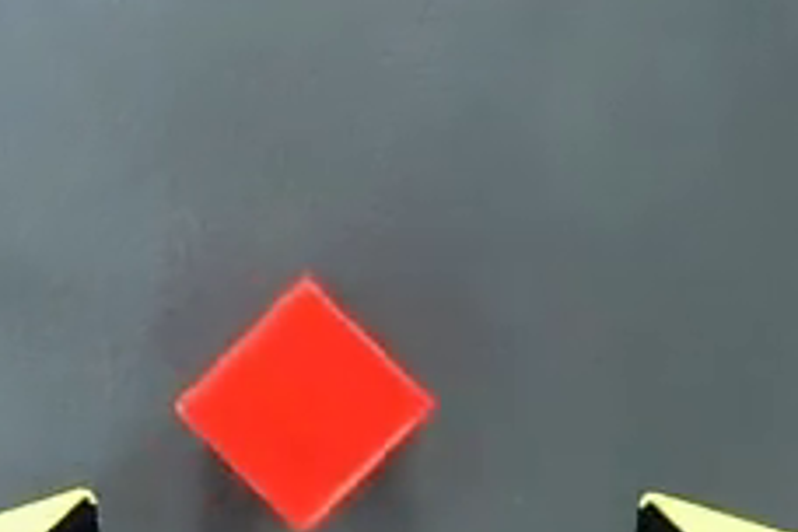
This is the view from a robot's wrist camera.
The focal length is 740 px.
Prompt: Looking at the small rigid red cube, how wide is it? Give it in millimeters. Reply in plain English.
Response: To fit around the small rigid red cube, the fingers should spread 29 mm.

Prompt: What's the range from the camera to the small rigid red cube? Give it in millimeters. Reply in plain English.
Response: As far as I can tell, the small rigid red cube is 113 mm from the camera.

